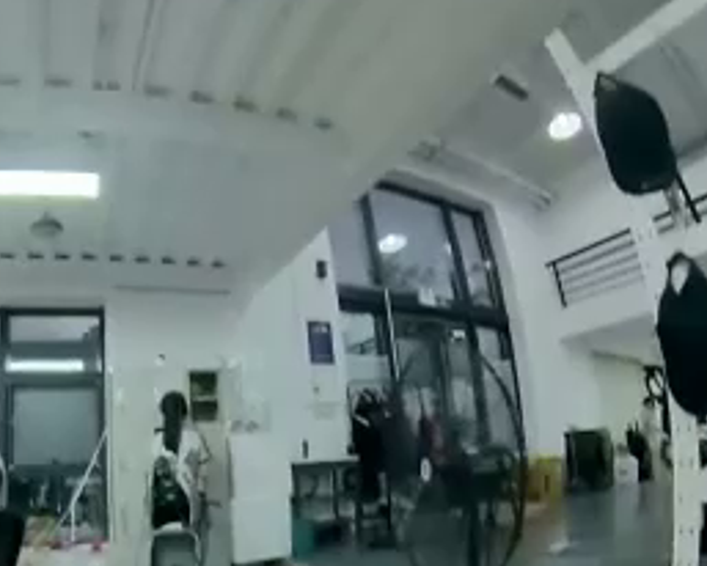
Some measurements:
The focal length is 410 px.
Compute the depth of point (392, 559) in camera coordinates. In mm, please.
It's roughly 2779 millimeters from the lens.
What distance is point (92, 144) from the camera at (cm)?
205.3 centimeters or so.
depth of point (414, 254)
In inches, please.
That's 248.6 inches.
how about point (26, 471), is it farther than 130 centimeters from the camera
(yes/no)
Yes.
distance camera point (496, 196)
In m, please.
Maybe 7.720 meters.
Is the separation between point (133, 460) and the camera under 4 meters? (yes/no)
Yes.
